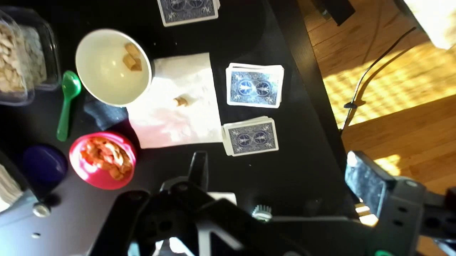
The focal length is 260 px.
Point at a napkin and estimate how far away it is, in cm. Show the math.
Position in the image: (174, 131)
Edges: (126, 107), (216, 97)
Size in pixels = √((216 − 126)² + (107 − 97)²) = 91 px
Actual size ≈ 16.5 cm
Depth = focal length × actual size / size in pixels = 260 × 16.5 / 91 = 47.1 cm
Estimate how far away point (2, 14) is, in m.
0.398
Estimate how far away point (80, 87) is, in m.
0.479
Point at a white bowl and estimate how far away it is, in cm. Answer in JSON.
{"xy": [110, 68], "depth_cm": 43.7}
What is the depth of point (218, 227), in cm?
8.5
